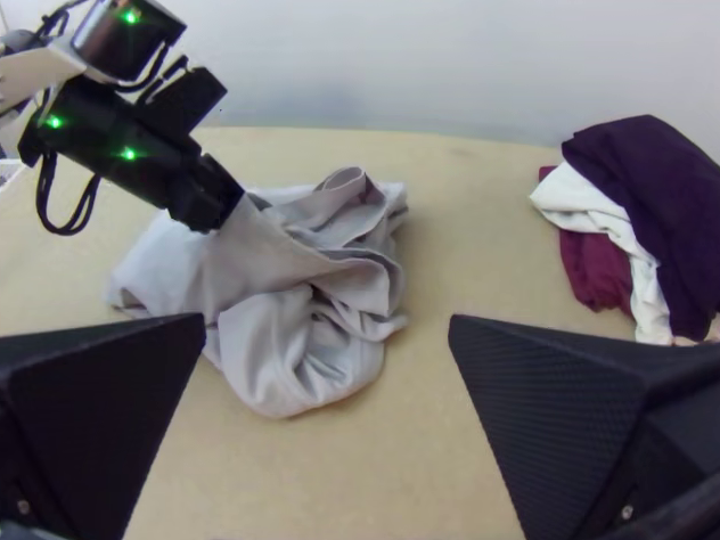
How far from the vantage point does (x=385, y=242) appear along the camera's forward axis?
15.01 inches

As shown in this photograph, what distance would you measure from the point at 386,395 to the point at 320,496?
0.09 meters

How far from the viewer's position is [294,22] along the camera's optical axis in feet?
1.84

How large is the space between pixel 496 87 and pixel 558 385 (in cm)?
62.6

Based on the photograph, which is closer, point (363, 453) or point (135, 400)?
point (135, 400)

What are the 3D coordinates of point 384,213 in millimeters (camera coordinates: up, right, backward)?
(52, 23, -363)

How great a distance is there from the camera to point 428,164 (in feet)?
1.61

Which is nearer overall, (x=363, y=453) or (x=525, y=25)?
(x=363, y=453)

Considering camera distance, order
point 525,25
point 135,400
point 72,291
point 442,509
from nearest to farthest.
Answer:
point 135,400, point 442,509, point 72,291, point 525,25

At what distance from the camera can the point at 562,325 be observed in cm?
32.1

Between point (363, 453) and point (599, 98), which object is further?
point (599, 98)

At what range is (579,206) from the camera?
0.35m

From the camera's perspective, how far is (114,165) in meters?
0.22

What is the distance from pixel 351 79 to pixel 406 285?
0.43 metres

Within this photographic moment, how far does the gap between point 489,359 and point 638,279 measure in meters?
0.30

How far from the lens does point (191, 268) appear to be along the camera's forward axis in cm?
33.1

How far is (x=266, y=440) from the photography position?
27.7 centimetres

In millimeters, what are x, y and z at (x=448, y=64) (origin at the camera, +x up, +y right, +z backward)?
(329, 150, -562)

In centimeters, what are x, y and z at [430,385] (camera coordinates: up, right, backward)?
(-9.3, 5.6, -29.9)

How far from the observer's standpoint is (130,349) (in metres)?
0.07

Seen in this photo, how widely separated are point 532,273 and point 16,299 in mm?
635

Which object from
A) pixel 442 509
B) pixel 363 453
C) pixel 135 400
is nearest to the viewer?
pixel 135 400

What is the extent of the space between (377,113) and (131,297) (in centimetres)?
51.5
